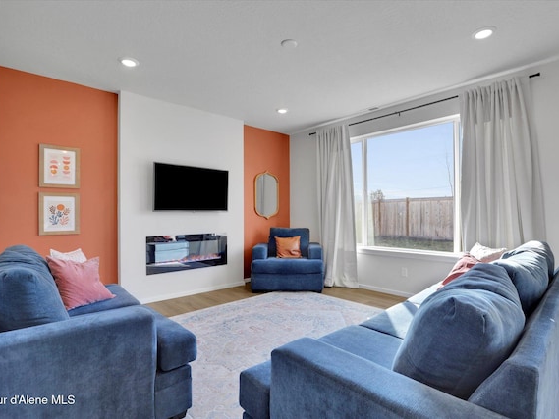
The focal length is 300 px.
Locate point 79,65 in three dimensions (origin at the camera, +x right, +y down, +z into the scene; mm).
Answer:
(-1980, -1430, 3039)

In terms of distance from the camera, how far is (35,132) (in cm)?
325

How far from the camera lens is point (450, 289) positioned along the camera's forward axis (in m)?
0.99

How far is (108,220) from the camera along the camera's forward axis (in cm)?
370

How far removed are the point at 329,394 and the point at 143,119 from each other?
12.7 feet

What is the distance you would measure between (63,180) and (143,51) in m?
1.71

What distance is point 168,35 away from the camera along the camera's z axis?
2516 millimetres

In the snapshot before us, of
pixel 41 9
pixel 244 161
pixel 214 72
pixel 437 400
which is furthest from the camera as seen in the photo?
pixel 244 161

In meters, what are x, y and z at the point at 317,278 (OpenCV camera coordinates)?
(0.54, 0.96, 4.20)

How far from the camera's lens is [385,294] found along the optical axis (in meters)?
4.10

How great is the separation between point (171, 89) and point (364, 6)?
240 centimetres

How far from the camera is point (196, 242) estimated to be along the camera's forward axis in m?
4.32

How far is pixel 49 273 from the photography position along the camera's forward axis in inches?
77.1

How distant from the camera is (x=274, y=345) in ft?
8.27

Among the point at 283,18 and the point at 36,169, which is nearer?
the point at 283,18

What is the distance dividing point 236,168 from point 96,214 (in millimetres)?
1988

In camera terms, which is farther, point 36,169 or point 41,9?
point 36,169

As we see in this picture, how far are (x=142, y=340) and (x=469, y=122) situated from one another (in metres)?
3.71

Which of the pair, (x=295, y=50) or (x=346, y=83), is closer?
(x=295, y=50)

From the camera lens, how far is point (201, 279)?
4338 millimetres

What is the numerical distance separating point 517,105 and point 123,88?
433 centimetres

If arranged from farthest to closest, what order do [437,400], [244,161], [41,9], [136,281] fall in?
1. [244,161]
2. [136,281]
3. [41,9]
4. [437,400]

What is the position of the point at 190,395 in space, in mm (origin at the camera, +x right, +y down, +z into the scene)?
(-476, 998, 1624)
